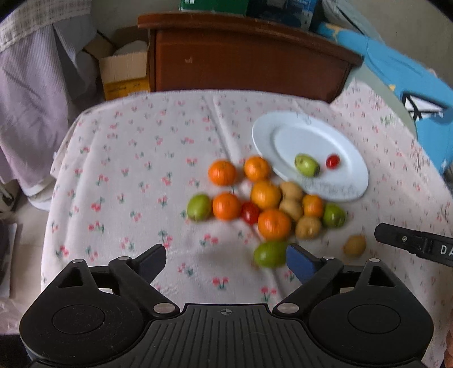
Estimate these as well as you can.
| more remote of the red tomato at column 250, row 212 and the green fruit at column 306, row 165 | green fruit |
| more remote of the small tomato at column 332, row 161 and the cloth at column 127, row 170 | small tomato |
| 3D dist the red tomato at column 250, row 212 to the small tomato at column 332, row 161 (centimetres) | 16.6 |
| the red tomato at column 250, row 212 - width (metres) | 0.020 |
